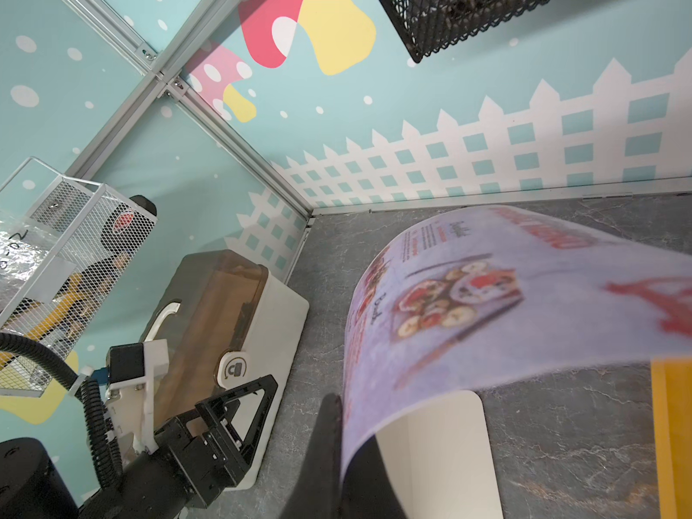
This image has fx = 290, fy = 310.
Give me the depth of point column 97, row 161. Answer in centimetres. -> Somewhere near 46.2 cm.
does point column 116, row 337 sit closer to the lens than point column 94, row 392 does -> no
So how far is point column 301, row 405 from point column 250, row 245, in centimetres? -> Just about 37.0 cm.
